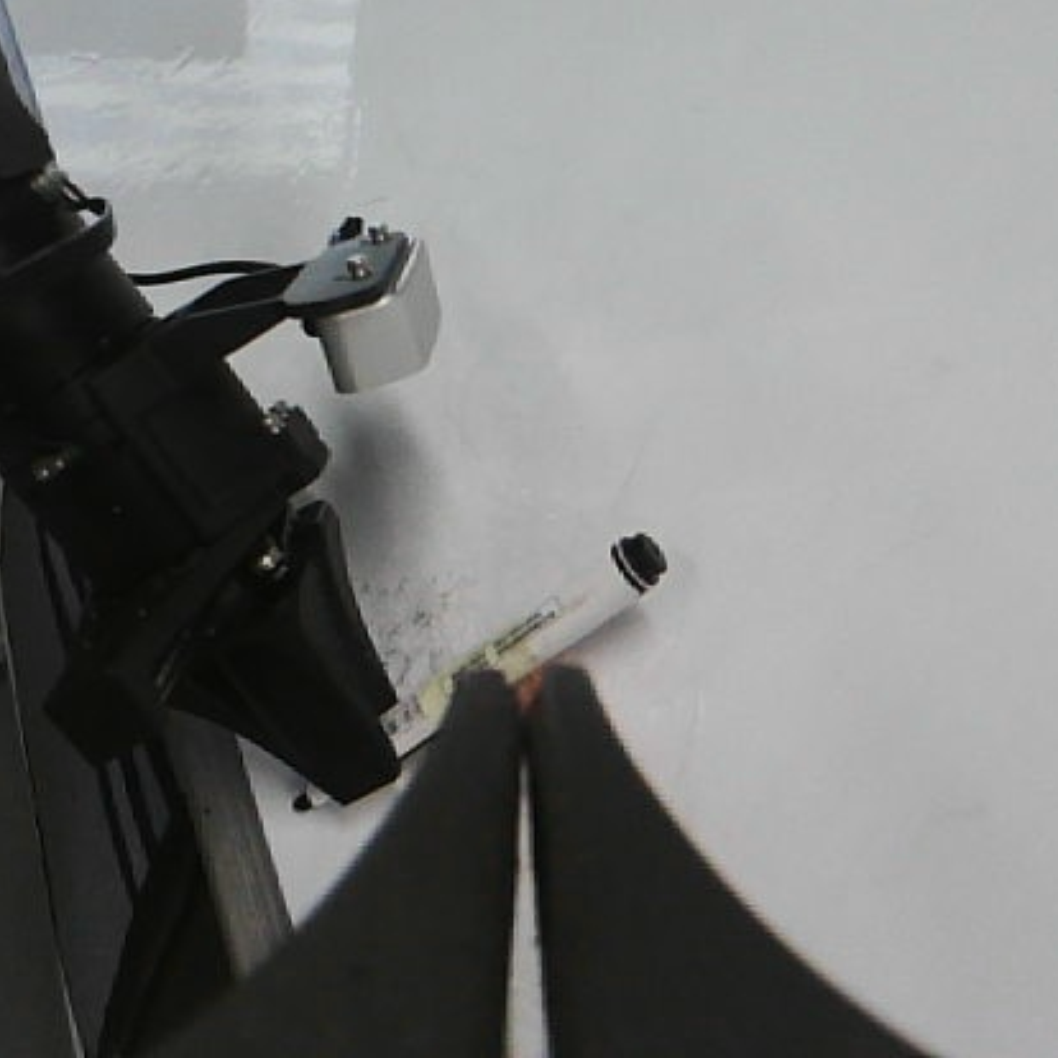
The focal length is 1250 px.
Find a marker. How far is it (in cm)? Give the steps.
Location: (609, 591)
Opposite edges: (393, 745), (658, 549)
Apparent size = √((658 − 393)² + (745 − 549)²) = 330 px
Physical size ≈ 9.6 cm
Distance = focal length × physical size / apparent size = 1250 × 9.6 / 330 = 36.4 cm
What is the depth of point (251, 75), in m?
0.586
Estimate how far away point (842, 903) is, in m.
0.299
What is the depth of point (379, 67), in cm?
54.5
